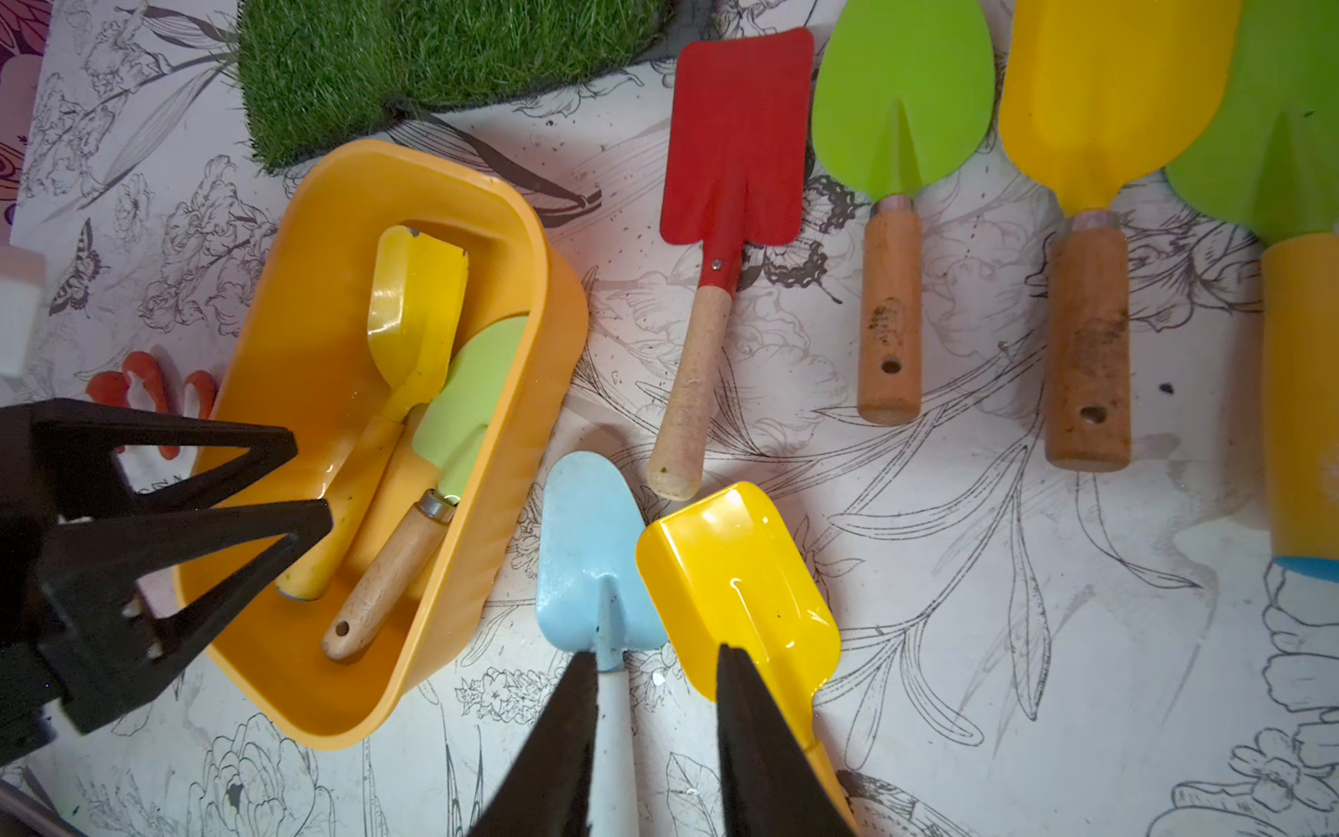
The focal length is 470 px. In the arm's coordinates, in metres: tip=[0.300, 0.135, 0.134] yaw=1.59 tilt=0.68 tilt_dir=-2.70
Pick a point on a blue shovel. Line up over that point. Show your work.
Blue shovel: pixel (593, 600)
Going straight down, the gripper lands at: (743, 579)
Offset right in the picture ≈ -0.076 m
Offset up in the picture ≈ -0.017 m
Picture right, in the arm's axes = (cos(yaw), sin(yaw)) = (cos(1.59), sin(1.59)) = (-0.019, 1.000)
Picture up, in the arm's axes = (-sin(yaw), cos(yaw)) = (-1.000, -0.019)
Move = offset right × picture right + offset up × picture up = -0.076 × (-0.019, 1.000) + (-0.017) × (-1.000, -0.019) = (0.018, -0.076) m
Goal = tip + move = (0.300, 0.135) + (0.018, -0.076) = (0.318, 0.059) m
Distance to move = √(0.018² + (-0.076)²) = 0.078 m
Lined up already (within 0.02 m)? 0.078 ≥ 0.02, so no
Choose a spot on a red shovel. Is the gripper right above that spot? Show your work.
Red shovel: pixel (741, 82)
Going straight down, the gripper lands at: (743, 579)
Offset right in the picture ≈ 0.005 m
Offset up in the picture ≈ 0.210 m
Picture right, in the arm's axes = (cos(yaw), sin(yaw)) = (cos(1.59), sin(1.59)) = (-0.019, 1.000)
Picture up, in the arm's axes = (-sin(yaw), cos(yaw)) = (-1.000, -0.019)
Move = offset right × picture right + offset up × picture up = 0.005 × (-0.019, 1.000) + 0.210 × (-1.000, -0.019) = (-0.210, 0.001) m
Goal = tip + move = (0.300, 0.135) + (-0.210, 0.001) = (0.090, 0.136) m
Distance to move = √((-0.210)² + 0.001²) = 0.210 m
Lined up (within 0.02 m)? 0.210 ≥ 0.02, so no
